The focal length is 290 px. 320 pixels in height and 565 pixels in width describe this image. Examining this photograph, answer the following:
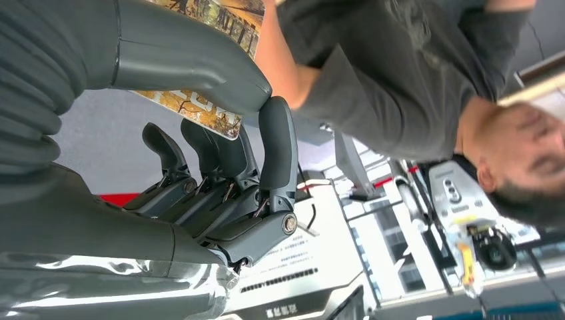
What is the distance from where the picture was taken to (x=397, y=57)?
0.574 m

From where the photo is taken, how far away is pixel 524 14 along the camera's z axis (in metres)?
0.654

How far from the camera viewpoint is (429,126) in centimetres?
57.9

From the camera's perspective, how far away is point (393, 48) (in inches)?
22.66

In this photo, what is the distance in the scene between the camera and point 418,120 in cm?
57.0

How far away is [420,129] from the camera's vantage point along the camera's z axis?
0.576 meters
